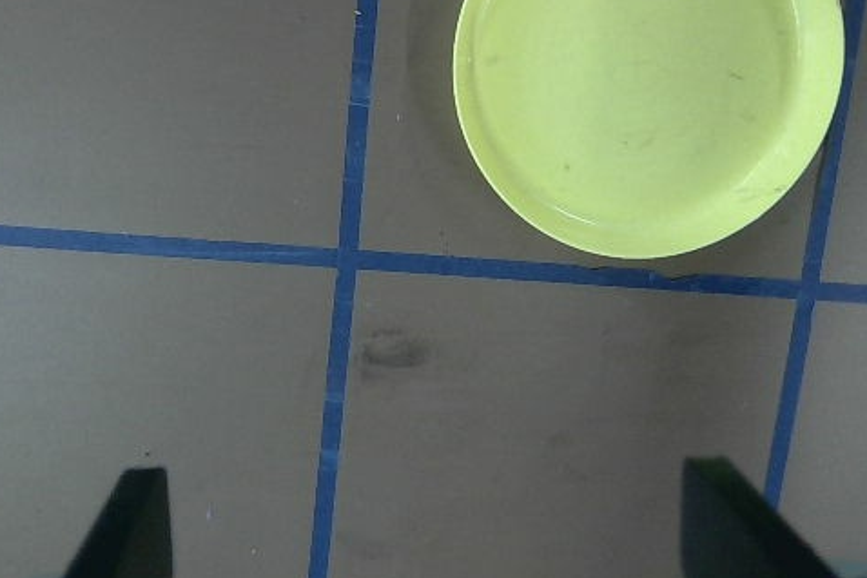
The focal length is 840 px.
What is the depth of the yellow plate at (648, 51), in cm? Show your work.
True size ≈ 18.3 cm
Opposite edges: (454, 57), (842, 57)
Size in pixels = 842 − 454 = 388 px
Distance = focal length × true size / size in pixels = 840 × 18.3 / 388 = 39.6 cm
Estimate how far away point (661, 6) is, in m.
0.396
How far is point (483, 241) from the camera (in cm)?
41.5
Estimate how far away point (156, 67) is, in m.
0.394
